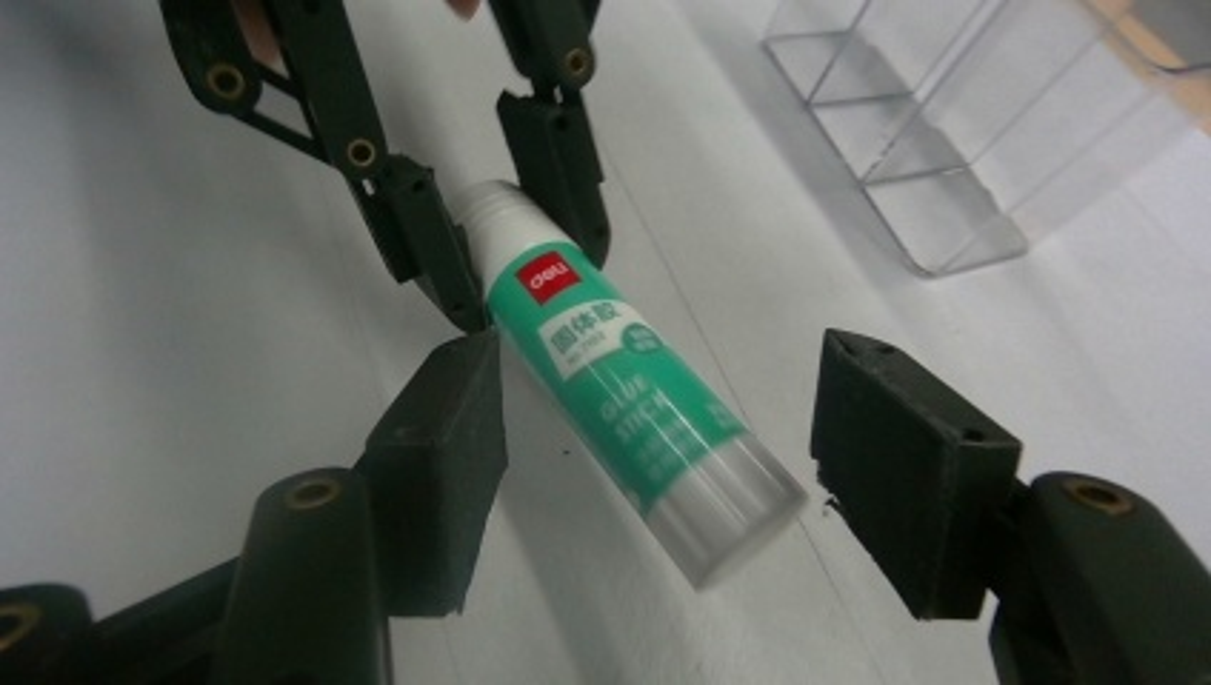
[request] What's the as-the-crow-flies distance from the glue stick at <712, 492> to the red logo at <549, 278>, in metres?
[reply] Just about 0.052 metres.
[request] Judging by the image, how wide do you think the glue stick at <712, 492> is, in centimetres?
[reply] Just about 2.3 centimetres.
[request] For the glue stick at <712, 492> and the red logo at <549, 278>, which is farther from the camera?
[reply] I think the red logo.
